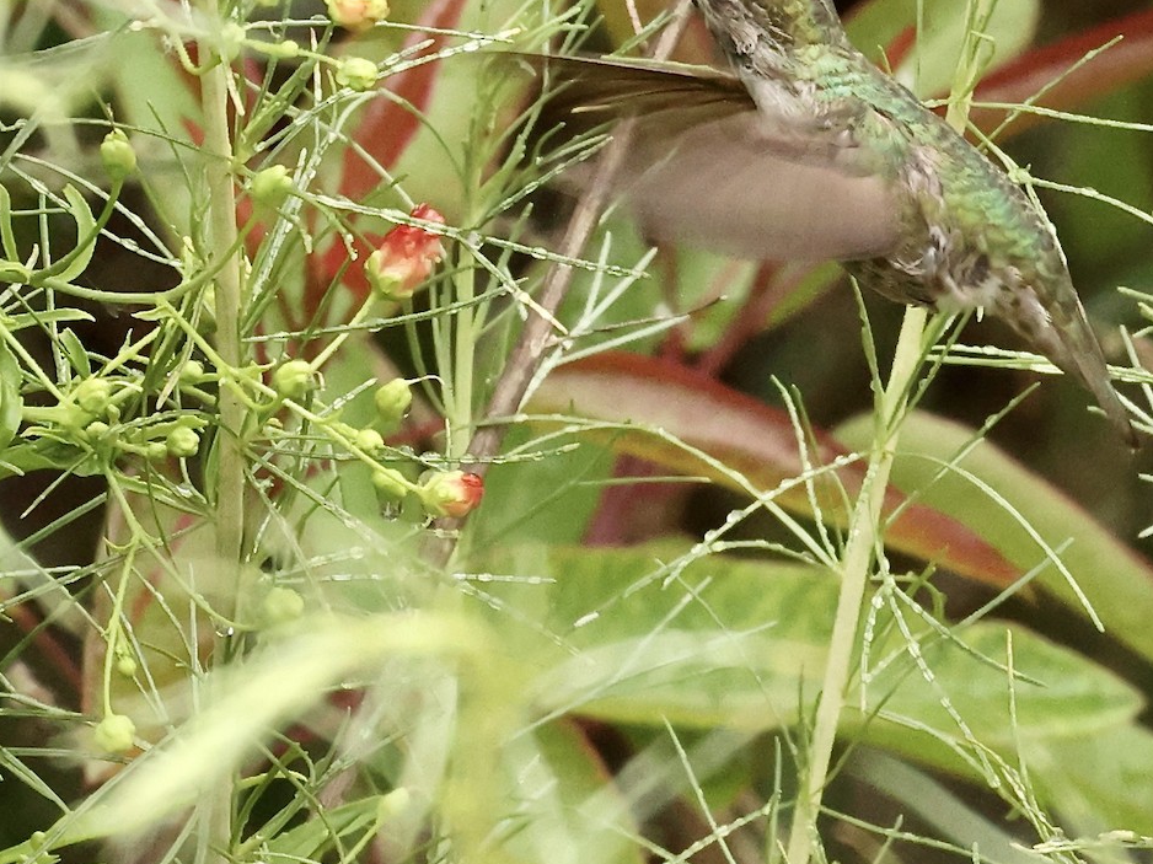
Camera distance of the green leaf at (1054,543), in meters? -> 0.357 meters
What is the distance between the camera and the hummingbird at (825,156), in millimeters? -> 286 millimeters
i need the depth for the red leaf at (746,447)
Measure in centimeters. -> 34.9 centimeters
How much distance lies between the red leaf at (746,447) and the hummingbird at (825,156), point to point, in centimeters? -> 7.3 centimeters
